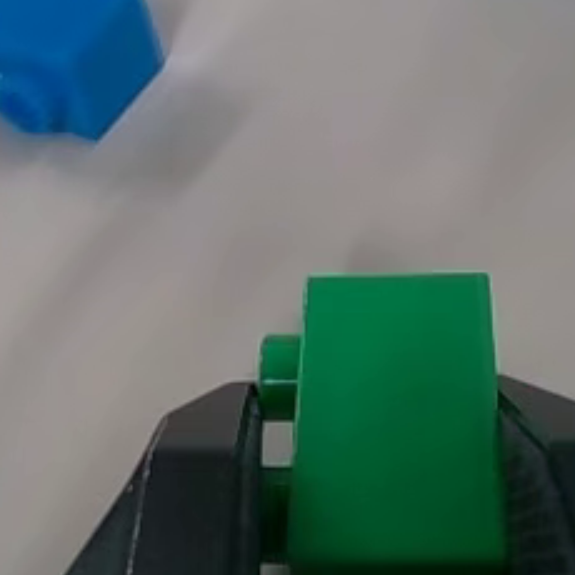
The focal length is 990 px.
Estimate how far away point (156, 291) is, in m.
0.124
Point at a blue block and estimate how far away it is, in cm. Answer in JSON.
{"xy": [41, 43], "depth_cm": 13.5}
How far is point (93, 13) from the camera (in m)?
0.137
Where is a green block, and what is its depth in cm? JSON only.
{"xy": [396, 501], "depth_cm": 8.3}
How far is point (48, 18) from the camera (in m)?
0.138
